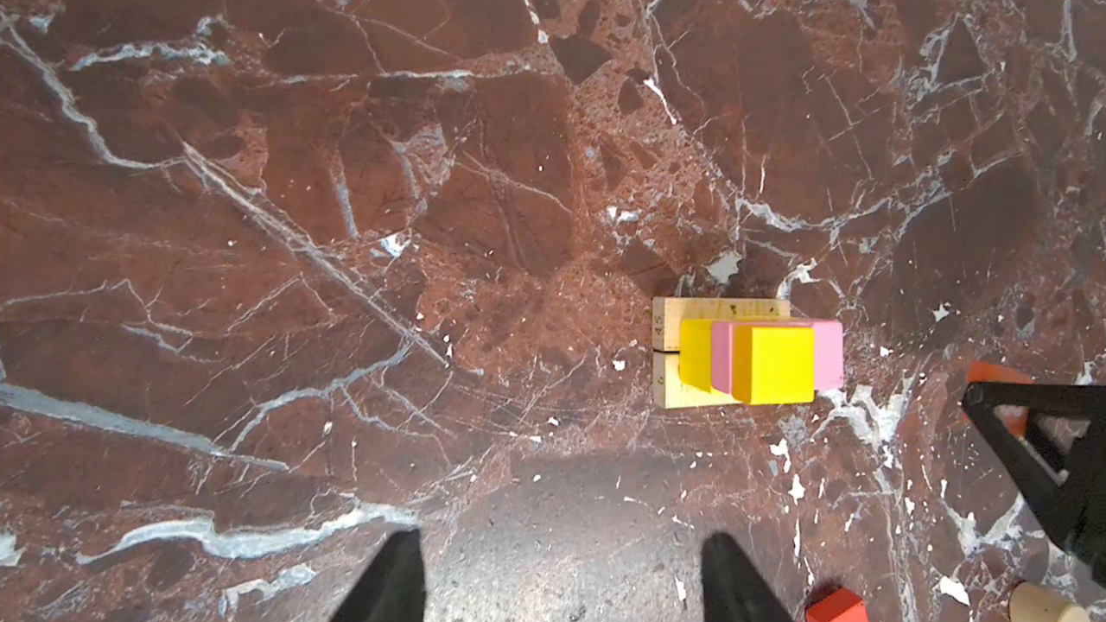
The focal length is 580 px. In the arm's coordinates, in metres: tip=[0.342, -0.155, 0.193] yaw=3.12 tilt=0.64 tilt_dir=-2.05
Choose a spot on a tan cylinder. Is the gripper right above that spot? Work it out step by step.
Tan cylinder: pixel (1049, 619)
Spot straight below the gripper: (438, 395)
Gap right in the image ≈ 0.359 m
Gap up in the image ≈ -0.139 m
Image right, in the arm's axes = (cos(yaw), sin(yaw)) = (cos(3.12), sin(3.12)) = (-1.000, 0.022)
Image up, in the arm's axes = (-sin(yaw), cos(yaw)) = (-0.022, -1.000)
Move = gap right × image right + gap up × image up = 0.359 × (-1.000, 0.022) + (-0.139) × (-0.022, -1.000) = (-0.356, 0.147) m
Target = tip + move = (0.342, -0.155) + (-0.356, 0.147) = (-0.014, -0.008) m
Length of the move = √((-0.356)² + 0.147²) = 0.385 m
Lined up (within 0.02 m)? 0.385 ≥ 0.02, so no
